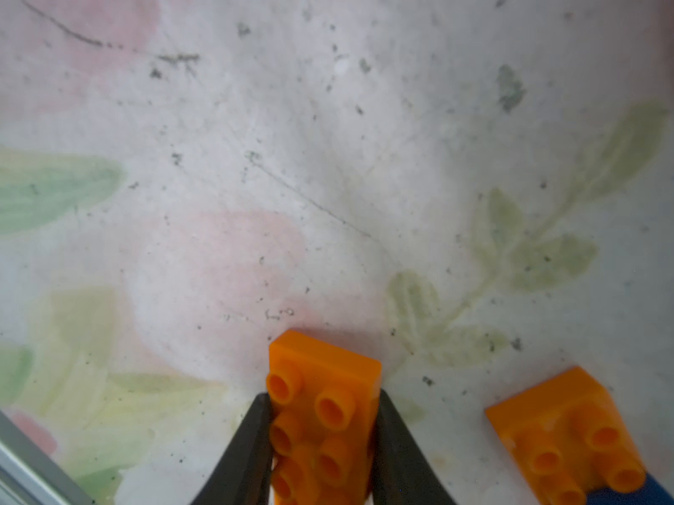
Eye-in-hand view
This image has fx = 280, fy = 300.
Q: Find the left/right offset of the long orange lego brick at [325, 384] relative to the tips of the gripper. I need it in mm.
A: Right 2 millimetres.
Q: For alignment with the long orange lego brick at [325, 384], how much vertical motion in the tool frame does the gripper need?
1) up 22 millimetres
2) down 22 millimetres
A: 1)
